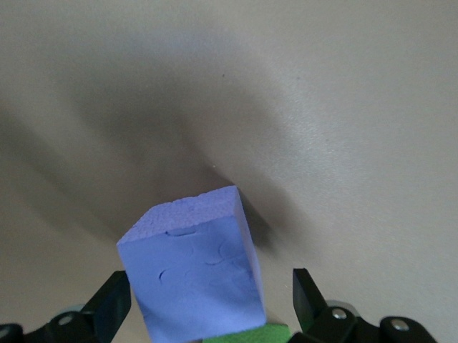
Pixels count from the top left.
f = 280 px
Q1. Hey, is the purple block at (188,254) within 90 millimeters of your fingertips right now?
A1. yes

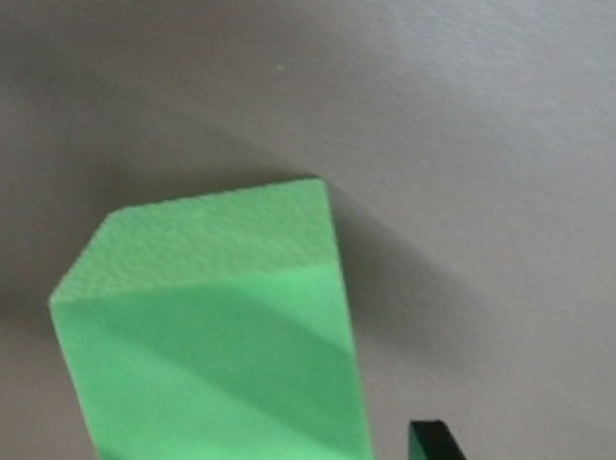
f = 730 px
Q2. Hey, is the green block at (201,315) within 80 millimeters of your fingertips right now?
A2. yes

